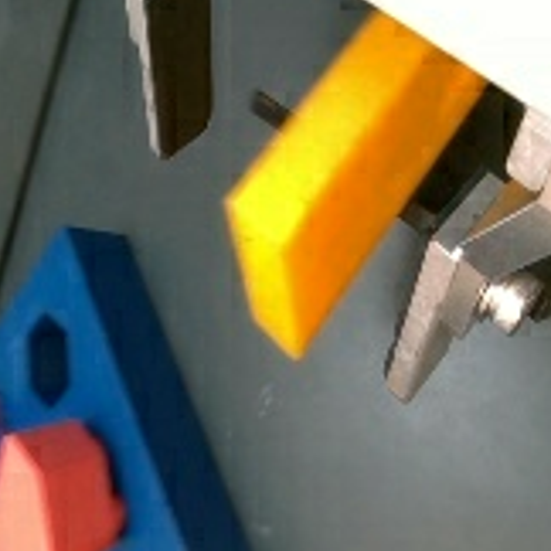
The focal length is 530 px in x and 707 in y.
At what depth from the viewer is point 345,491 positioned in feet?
0.885

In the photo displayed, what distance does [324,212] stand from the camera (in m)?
0.148

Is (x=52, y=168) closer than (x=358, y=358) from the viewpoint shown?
No

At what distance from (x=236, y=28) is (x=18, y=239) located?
0.214 m

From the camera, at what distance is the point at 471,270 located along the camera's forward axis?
101 millimetres

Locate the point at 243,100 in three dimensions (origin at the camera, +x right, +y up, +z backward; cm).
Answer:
(-1.9, 7.3, -30.8)

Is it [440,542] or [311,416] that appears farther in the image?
[311,416]

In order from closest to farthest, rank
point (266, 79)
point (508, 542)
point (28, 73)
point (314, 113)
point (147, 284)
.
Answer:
point (314, 113)
point (508, 542)
point (266, 79)
point (147, 284)
point (28, 73)

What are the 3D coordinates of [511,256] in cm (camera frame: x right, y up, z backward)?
(4.3, 0.2, -9.9)

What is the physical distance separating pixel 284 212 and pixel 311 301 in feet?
0.104

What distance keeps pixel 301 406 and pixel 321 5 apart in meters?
0.157

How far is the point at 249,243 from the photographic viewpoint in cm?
14.8

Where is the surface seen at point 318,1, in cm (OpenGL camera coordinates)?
(2.2, 10.6, -28.7)

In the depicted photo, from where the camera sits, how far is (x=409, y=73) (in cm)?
15.7

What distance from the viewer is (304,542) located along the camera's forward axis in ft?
0.916

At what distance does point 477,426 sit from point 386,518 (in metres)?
0.056

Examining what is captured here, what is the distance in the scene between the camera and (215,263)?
31.4 cm

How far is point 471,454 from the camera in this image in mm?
242

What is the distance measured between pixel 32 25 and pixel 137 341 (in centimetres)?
18.8

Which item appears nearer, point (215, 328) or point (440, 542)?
point (440, 542)

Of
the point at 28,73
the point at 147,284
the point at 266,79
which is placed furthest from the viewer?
the point at 28,73

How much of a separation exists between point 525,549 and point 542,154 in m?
0.181

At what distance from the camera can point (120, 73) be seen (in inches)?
13.94
